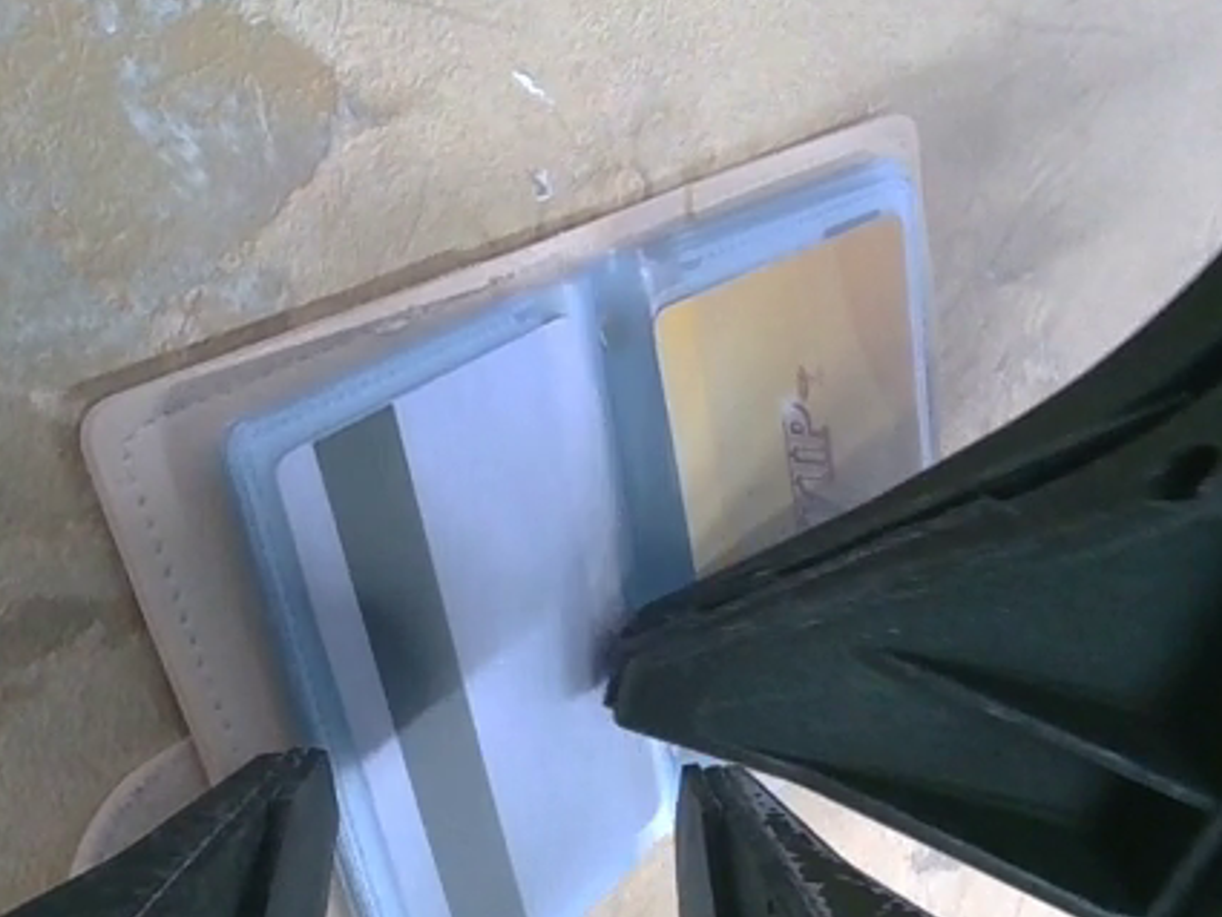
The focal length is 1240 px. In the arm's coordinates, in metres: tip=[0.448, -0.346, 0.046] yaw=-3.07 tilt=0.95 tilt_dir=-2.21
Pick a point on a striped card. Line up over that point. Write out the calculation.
Striped card: at (452, 645)
Where the gripper would land: (394, 743)
Gap right in the image ≈ 0.009 m
Gap up in the image ≈ 0.011 m
Image right, in the arm's axes = (cos(yaw), sin(yaw)) = (cos(-3.07), sin(-3.07)) = (-0.997, -0.072)
Image up, in the arm's axes = (-sin(yaw), cos(yaw)) = (0.072, -0.997)
Move = gap right · image right + gap up · image up = 0.009 · (-0.997, -0.072) + 0.011 · (0.072, -0.997) = (-0.008, -0.012) m
Goal = tip + move = (0.448, -0.346) + (-0.008, -0.012) = (0.440, -0.358) m
Distance to move = √((-0.008)² + (-0.012)²) = 0.014 m
Already lined up (within 0.02 m)? 0.014 < 0.02, so yes
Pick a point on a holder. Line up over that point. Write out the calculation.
Holder: at (165, 530)
Where the gripper would land: (394, 743)
Gap right in the image ≈ -0.028 m
Gap up in the image ≈ 0.030 m
Image right, in the arm's axes = (cos(yaw), sin(yaw)) = (cos(-3.07), sin(-3.07)) = (-0.997, -0.072)
Image up, in the arm's axes = (-sin(yaw), cos(yaw)) = (0.072, -0.997)
Move = gap right · image right + gap up · image up = -0.028 · (-0.997, -0.072) + 0.030 · (0.072, -0.997) = (0.030, -0.028) m
Goal = tip + move = (0.448, -0.346) + (0.030, -0.028) = (0.478, -0.374) m
Distance to move = √(0.030² + (-0.028)²) = 0.041 m
Already lined up (within 0.02 m)? 0.041 ≥ 0.02, so no
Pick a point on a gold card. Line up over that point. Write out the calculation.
Gold card: at (786, 386)
Where the gripper would land: (394, 743)
Gap right in the image ≈ 0.067 m
Gap up in the image ≈ 0.046 m
Image right, in the arm's axes = (cos(yaw), sin(yaw)) = (cos(-3.07), sin(-3.07)) = (-0.997, -0.072)
Image up, in the arm's axes = (-sin(yaw), cos(yaw)) = (0.072, -0.997)
Move = gap right · image right + gap up · image up = 0.067 · (-0.997, -0.072) + 0.046 · (0.072, -0.997) = (-0.063, -0.051) m
Goal = tip + move = (0.448, -0.346) + (-0.063, -0.051) = (0.385, -0.397) m
Distance to move = √((-0.063)² + (-0.051)²) = 0.081 m
Already lined up (within 0.02 m)? 0.081 ≥ 0.02, so no
